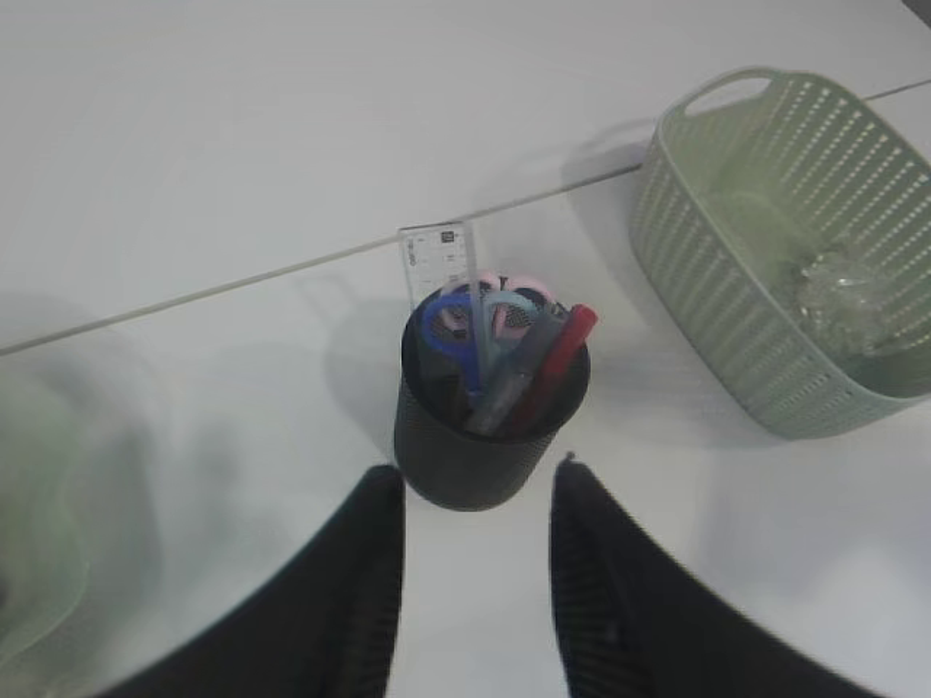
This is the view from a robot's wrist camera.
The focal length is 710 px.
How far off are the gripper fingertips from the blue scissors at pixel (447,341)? It's 18.7 centimetres.
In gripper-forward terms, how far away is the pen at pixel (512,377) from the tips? Roughly 18.1 centimetres ahead of the tips.
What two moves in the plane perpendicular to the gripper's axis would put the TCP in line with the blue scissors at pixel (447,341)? Go 1.2 centimetres to the left and 4.3 centimetres down.
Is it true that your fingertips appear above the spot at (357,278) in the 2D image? No.
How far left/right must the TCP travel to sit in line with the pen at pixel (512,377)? About 1.7 centimetres to the right.
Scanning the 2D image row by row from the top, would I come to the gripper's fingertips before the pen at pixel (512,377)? No.
